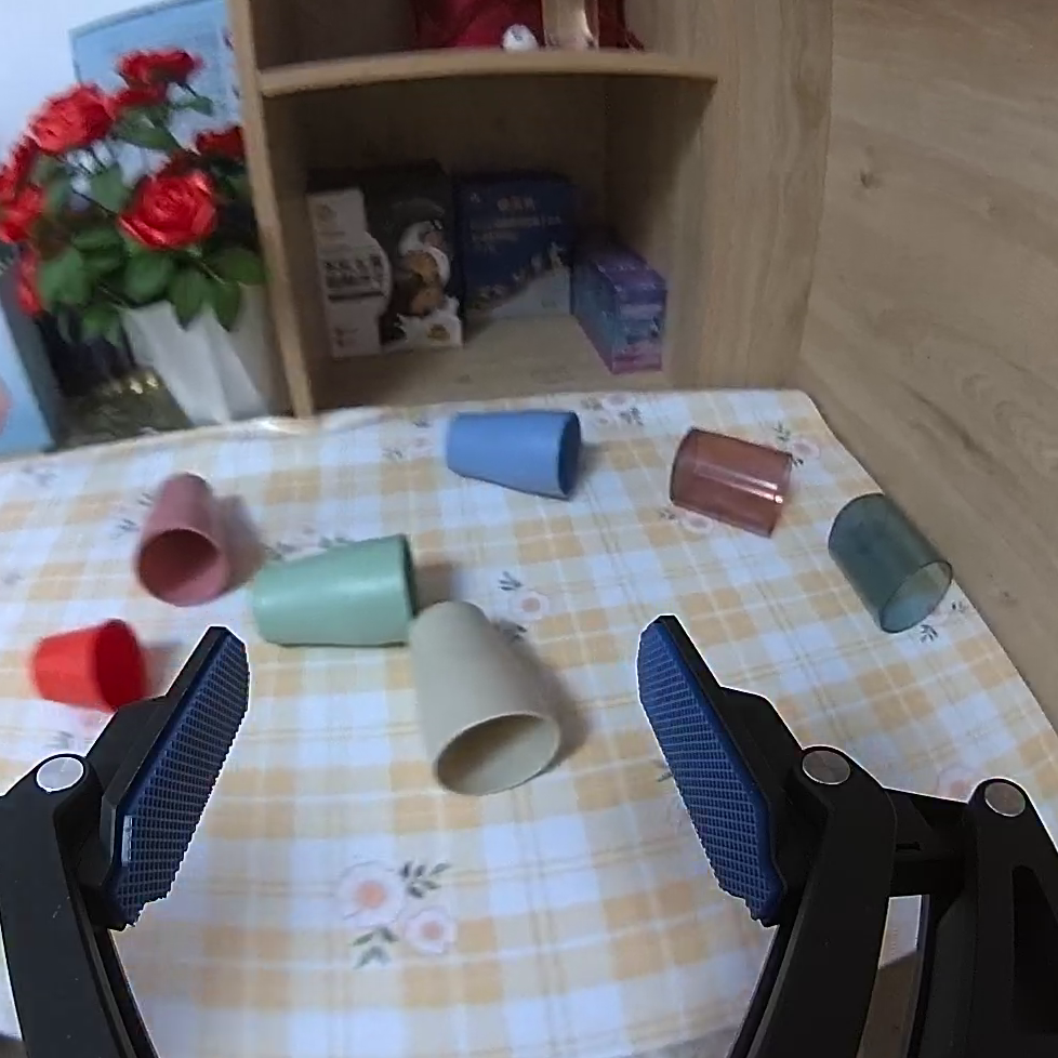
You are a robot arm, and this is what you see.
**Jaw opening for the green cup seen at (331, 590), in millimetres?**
66

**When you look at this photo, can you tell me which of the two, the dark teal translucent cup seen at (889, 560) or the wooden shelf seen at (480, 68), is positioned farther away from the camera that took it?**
wooden shelf

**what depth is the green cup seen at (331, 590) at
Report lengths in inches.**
16.4

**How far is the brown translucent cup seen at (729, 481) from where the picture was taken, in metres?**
0.498

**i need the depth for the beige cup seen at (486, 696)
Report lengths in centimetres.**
33.0

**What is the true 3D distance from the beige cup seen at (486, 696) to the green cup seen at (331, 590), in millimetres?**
133

